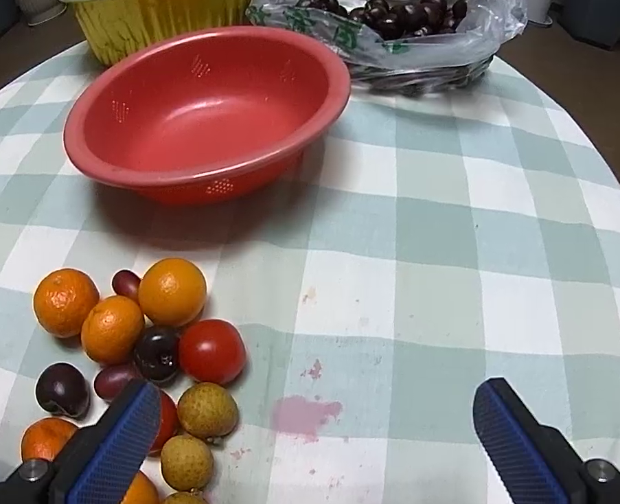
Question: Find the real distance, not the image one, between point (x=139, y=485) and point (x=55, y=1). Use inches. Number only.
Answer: 97.3

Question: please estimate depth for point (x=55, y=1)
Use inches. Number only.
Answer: 65.5

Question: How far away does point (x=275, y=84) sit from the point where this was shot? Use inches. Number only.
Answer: 12.9

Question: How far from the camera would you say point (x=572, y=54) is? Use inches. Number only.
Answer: 60.2

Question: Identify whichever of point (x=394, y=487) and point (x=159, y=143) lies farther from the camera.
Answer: point (x=159, y=143)

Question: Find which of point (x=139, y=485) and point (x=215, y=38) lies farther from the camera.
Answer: point (x=215, y=38)

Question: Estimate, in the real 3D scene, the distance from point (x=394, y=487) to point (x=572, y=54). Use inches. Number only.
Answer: 81.9

